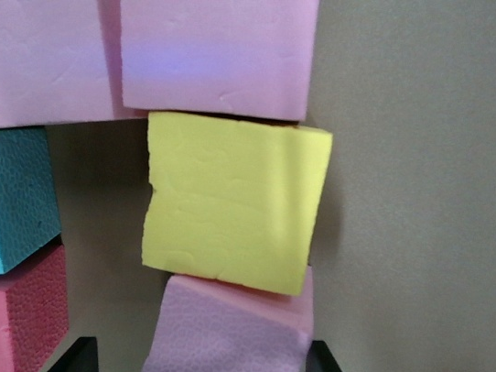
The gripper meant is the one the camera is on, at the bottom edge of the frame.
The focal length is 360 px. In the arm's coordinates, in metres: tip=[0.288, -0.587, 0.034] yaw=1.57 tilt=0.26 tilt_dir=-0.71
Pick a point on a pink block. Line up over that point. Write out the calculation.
Pink block: pixel (225, 357)
Spot straight below the gripper: (203, 358)
Gap right in the picture ≈ 0.015 m
Gap up in the picture ≈ 0.017 m
Picture right, in the arm's axes = (cos(yaw), sin(yaw)) = (cos(1.57), sin(1.57)) = (0.001, 1.000)
Picture up, in the arm's axes = (-sin(yaw), cos(yaw)) = (-1.000, 0.001)
Move = gap right × picture right + gap up × picture up = 0.015 × (0.001, 1.000) + 0.017 × (-1.000, 0.001) = (-0.017, 0.015) m
Goal = tip + move = (0.288, -0.587) + (-0.017, 0.015) = (0.271, -0.572) m
Length of the move = √((-0.017)² + 0.015²) = 0.023 m
Lined up to begin with (within 0.02 m)? 0.023 ≥ 0.02, so no
